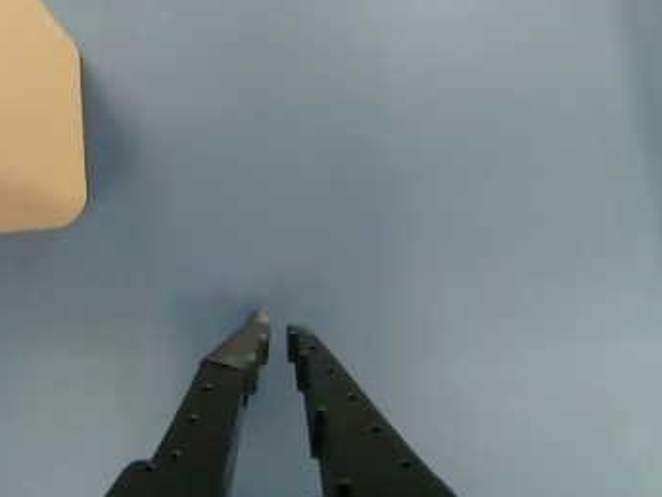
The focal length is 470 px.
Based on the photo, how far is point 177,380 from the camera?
0.167 m

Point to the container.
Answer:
(10, 133)

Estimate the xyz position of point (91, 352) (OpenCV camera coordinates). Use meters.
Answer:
(-0.088, 0.038, 0.163)

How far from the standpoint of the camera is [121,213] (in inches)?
6.89

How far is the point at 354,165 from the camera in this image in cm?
19.8

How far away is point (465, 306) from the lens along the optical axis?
194mm

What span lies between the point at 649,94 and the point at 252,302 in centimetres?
19.5

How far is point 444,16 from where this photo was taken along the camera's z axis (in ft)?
0.715

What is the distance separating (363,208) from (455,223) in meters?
0.037

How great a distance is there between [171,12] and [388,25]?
97 mm

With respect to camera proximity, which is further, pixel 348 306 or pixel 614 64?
pixel 614 64

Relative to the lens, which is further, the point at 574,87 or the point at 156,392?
the point at 574,87

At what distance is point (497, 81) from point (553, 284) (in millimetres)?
89

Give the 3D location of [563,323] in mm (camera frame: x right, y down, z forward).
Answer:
(87, 28, 199)

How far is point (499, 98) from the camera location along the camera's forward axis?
0.704 feet

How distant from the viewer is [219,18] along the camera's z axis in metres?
0.199

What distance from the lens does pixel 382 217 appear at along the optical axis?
0.643ft
